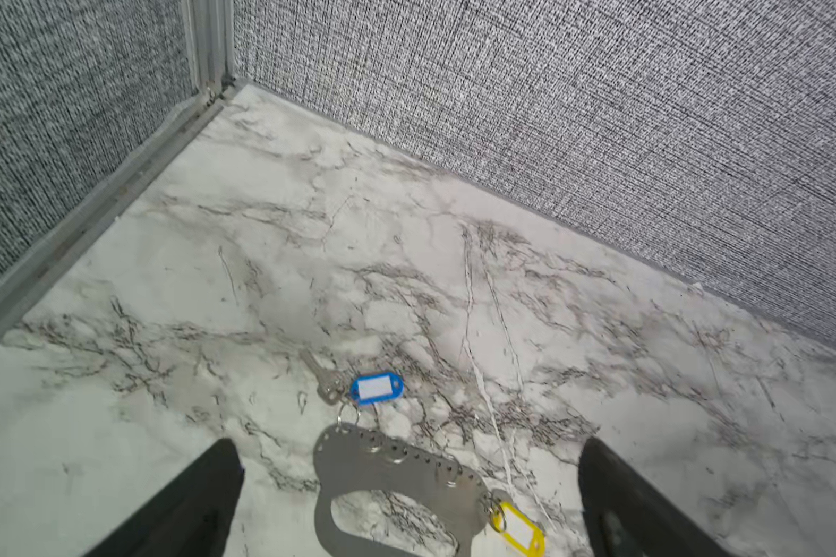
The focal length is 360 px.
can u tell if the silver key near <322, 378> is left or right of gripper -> left
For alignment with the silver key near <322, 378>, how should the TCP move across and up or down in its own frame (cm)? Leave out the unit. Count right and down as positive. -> (-6.9, 13.8)
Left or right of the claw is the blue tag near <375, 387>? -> left
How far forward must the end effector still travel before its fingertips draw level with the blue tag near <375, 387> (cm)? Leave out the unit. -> 17.5
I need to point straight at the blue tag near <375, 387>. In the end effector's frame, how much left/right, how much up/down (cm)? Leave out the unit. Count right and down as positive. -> (-2.4, 15.3)
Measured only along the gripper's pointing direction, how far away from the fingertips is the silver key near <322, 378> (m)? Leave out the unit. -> 0.171
